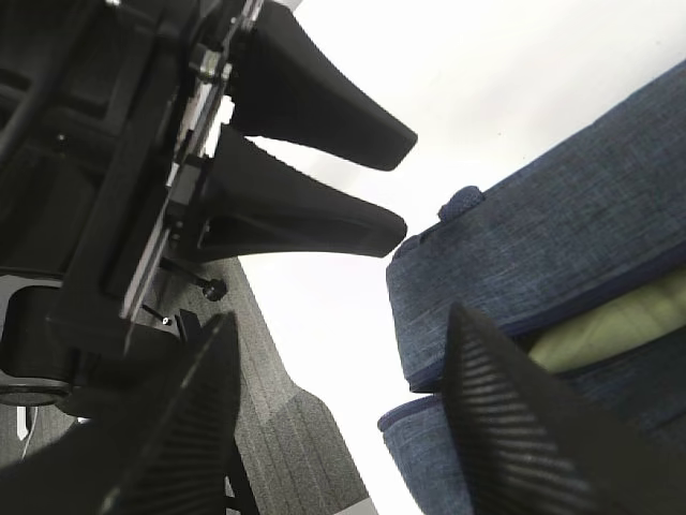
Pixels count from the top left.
spatial distance the pale green lunch box located at (611, 328) to the surface at (630, 190)	4.8 cm.
nearer to lens (the surface at (98, 486) / the pale green lunch box located at (611, 328))	The surface at (98, 486).
excess range of the surface at (540, 321) relative to the surface at (121, 34)	3.2 cm.
lens-to-surface at (322, 421) distance	141.5 cm.
the surface at (530, 472) compared to the surface at (630, 190), nearer	The surface at (530, 472).
